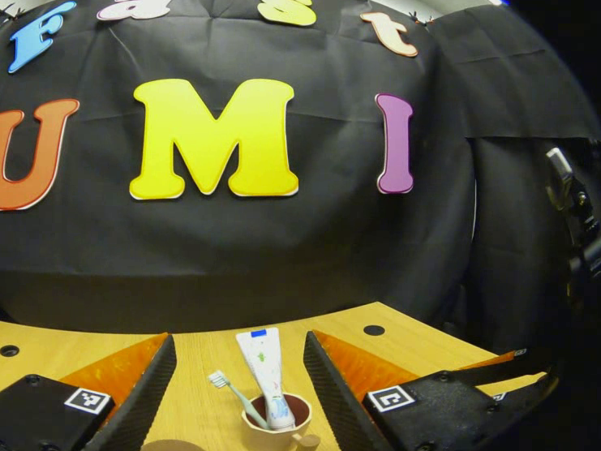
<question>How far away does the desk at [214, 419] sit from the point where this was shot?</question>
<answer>That's 271 mm.</answer>
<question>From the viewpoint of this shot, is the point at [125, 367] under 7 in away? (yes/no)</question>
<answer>Yes.</answer>
